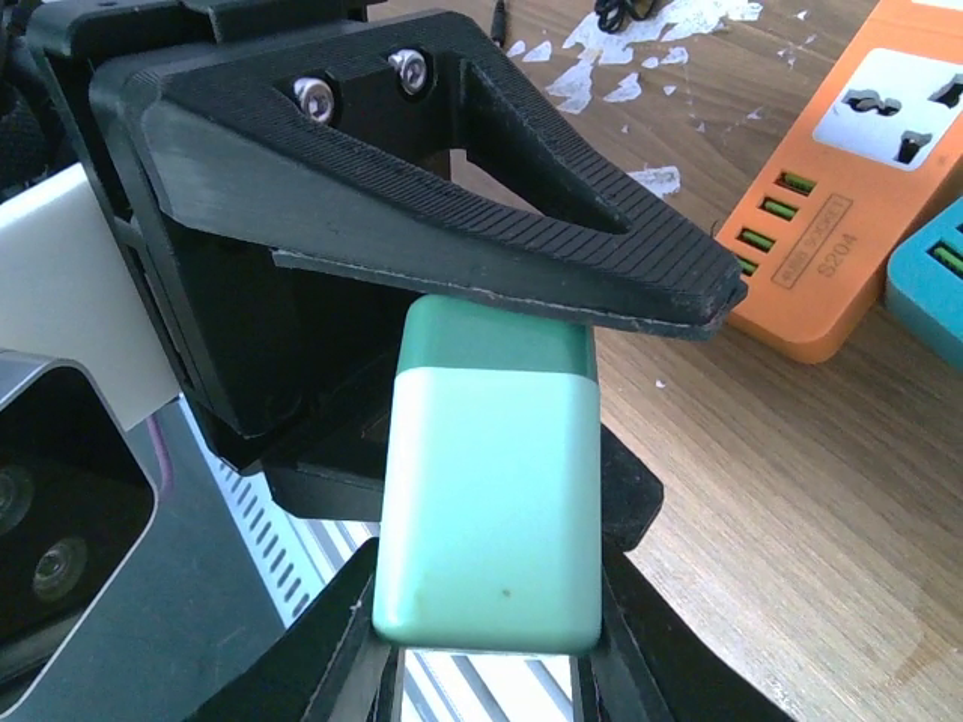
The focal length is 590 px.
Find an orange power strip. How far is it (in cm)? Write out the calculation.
Pixel: (867, 166)
Edge pixels: (793, 127), (926, 220)
Span in pixels = √((926 - 793)² + (220 - 127)²) = 162 px
Real span ≈ 5.1 cm
Depth = focal length × real span / span in pixels = 590 × 5.1 / 162 = 18.6 cm
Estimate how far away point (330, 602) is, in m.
0.068
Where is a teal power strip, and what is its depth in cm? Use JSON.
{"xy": [924, 285], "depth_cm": 16.9}
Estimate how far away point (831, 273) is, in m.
0.183
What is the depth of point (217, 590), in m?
0.371
